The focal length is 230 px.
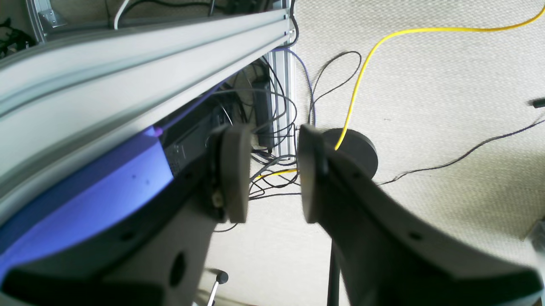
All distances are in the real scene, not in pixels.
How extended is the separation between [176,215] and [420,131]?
0.78m

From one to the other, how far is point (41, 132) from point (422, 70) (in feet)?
2.40

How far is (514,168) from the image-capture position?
668 mm

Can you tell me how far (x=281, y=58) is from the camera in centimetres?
64.7

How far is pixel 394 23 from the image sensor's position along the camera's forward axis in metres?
0.57

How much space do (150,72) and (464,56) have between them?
0.70 metres

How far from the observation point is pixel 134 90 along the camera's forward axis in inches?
6.63

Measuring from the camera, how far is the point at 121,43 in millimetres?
158

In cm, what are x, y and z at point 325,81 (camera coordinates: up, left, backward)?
(21.2, -15.5, -68.9)

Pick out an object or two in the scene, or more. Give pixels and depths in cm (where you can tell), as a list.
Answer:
- aluminium rail (140,59): 17.4 cm
- yellow cable (362,72)

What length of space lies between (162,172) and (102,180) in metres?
0.05

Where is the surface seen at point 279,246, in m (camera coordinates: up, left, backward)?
(-0.477, -0.035, -1.192)

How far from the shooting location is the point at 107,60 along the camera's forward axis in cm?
14.9

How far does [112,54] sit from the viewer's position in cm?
15.2

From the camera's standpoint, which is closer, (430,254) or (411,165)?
(430,254)

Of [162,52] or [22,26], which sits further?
[22,26]

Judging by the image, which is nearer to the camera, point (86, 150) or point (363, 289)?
point (363, 289)

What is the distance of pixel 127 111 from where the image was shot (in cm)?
16.4
